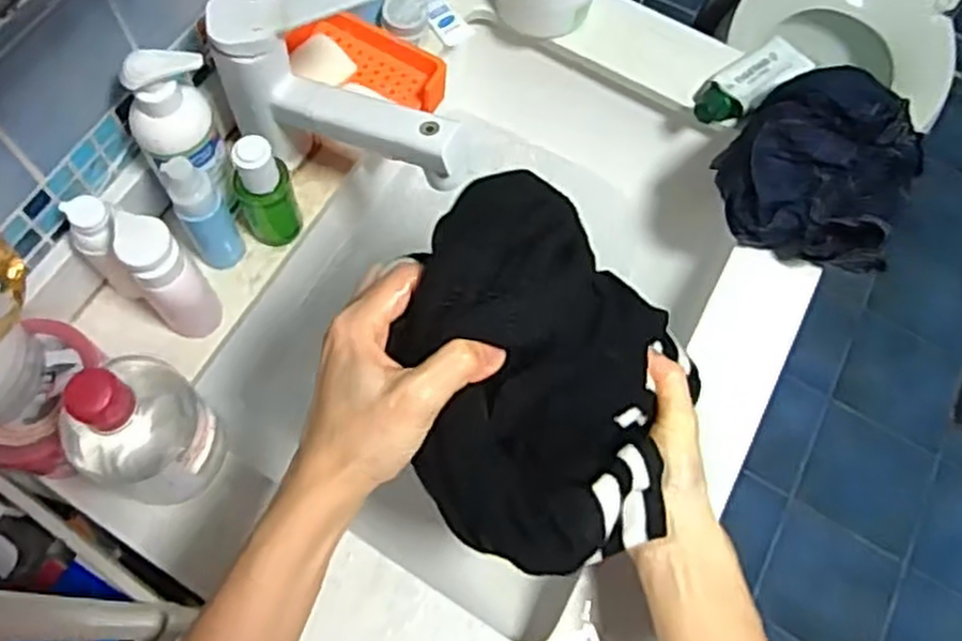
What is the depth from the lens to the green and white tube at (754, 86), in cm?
69.3
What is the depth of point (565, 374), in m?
0.356
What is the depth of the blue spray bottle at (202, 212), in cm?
54.9
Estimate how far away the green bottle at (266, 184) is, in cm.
57.0
